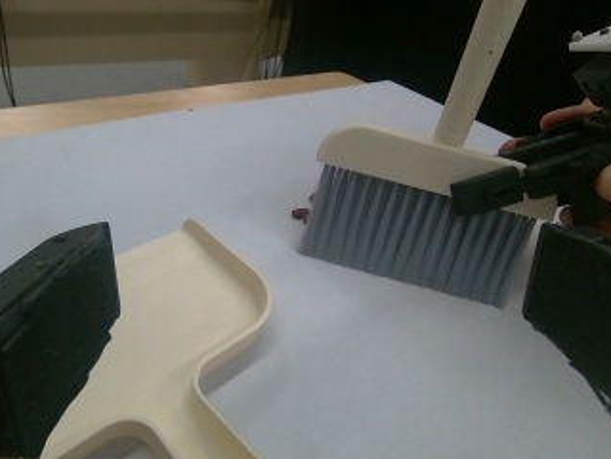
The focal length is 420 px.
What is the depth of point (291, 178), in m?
0.379
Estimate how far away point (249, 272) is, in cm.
24.8
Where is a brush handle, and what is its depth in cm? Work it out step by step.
Position in the image: (491, 20)
Opposite edges: (460, 62), (492, 76)
Apparent span = sqrt((492 - 460)^2 + (76 - 62)^2) = 35 px
Physical span: about 2.0 cm
Depth = focal length * physical span / apparent span = 420 * 2.0 / 35 = 24.0 cm
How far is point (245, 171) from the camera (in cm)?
37.7
